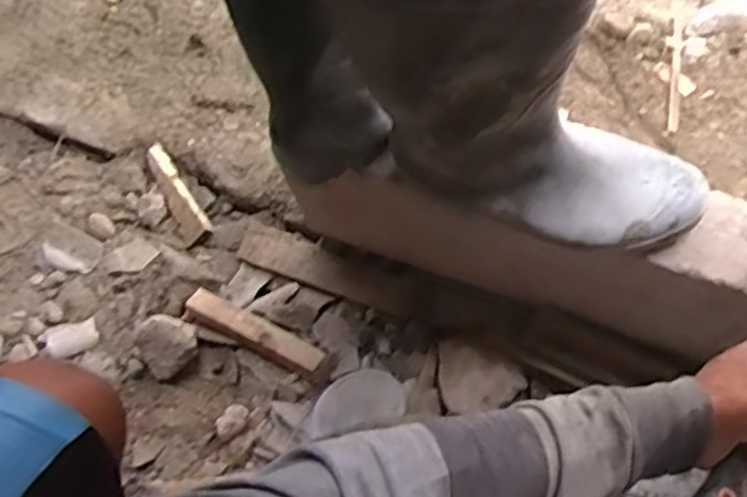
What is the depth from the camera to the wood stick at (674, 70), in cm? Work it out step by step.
Edges: (674, 18), (671, 136)
Actual size across the view ≈ 18.3 cm
Size in pixels = √((674 − 671)² + (136 − 18)²) = 118 px
Focal length ≈ 700 px
Depth = focal length × actual size ÷ size in pixels = 700 × 18.3 ÷ 118 = 108.6 cm
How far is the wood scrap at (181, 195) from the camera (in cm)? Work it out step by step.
Edges: (148, 148), (202, 239)
Actual size across the view ≈ 14.7 cm
Size in pixels = √((202 − 148)² + (239 − 148)²) = 106 px
Depth = focal length × actual size ÷ size in pixels = 700 × 14.7 ÷ 106 = 97.1 cm
